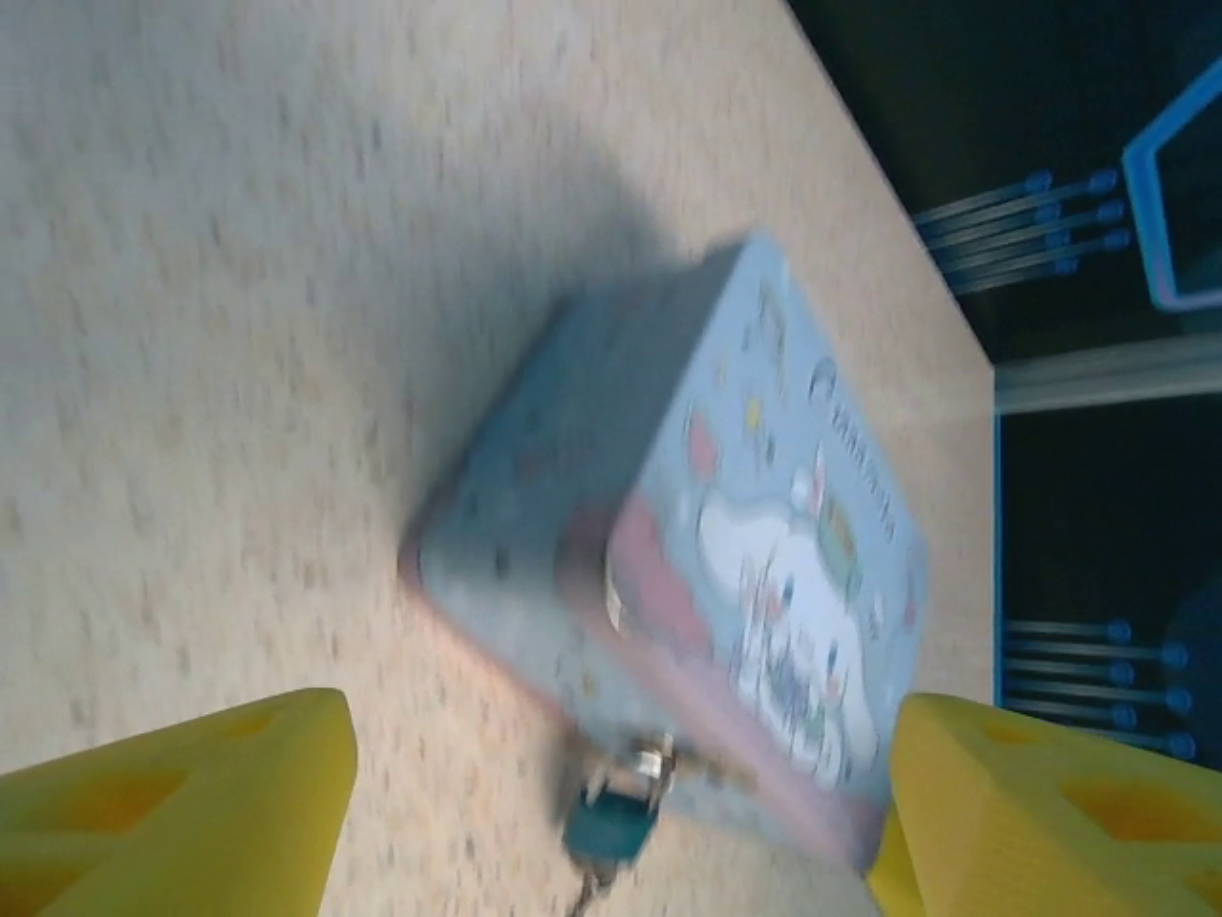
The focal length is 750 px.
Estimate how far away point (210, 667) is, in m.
0.161
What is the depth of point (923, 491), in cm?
54.7
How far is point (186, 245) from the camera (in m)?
0.164
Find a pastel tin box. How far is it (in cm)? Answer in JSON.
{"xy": [673, 533], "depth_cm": 16.8}
